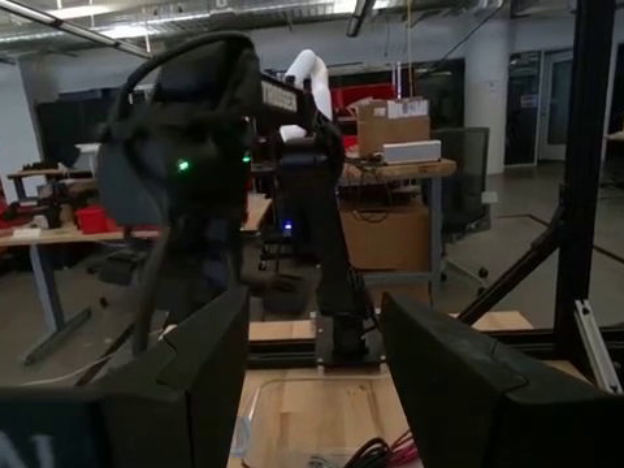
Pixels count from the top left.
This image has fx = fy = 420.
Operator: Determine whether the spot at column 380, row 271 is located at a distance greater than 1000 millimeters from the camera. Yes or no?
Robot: Yes
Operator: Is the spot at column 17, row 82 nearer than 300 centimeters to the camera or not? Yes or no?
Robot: No
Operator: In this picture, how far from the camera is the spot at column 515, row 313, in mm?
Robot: 897 millimeters
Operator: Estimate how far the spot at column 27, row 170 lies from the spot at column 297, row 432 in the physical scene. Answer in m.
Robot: 4.965 meters
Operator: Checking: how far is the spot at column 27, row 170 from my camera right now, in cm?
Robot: 436.9 centimeters
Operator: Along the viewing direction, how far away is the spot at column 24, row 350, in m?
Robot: 2.692 meters
